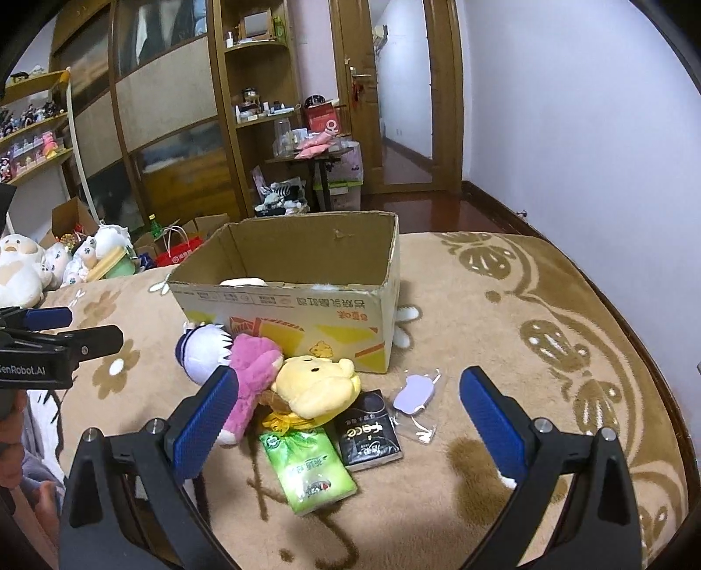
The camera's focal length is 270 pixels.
Find the depth of the green tissue pack at (307, 469).
Options: 17.3 cm | 28.9 cm
Answer: 17.3 cm
The open cardboard box at (289, 307) is how far from the camera?
Options: 11.0 cm | 23.0 cm | 15.9 cm
Answer: 23.0 cm
Find the distance between the small lilac pouch at (416, 393) and the white-haired purple doll at (204, 351).
Options: 21.3 cm | 43.6 cm
Answer: 21.3 cm
Do you think the doorway at (403, 97) or the small lilac pouch at (416, 393) is closer to the camera?
Options: the doorway | the small lilac pouch
Answer: the small lilac pouch
From the camera, how far is the black packet at (368, 434)?
Options: 19.7 cm | 36.8 cm
Answer: 19.7 cm
Depth estimate for the point at (231, 344), please.
Options: 12.0 cm | 25.3 cm
Answer: 25.3 cm
Depth to the yellow bear plush at (318, 386), please.
Options: 18.7 cm | 32.0 cm | 10.9 cm
Answer: 18.7 cm
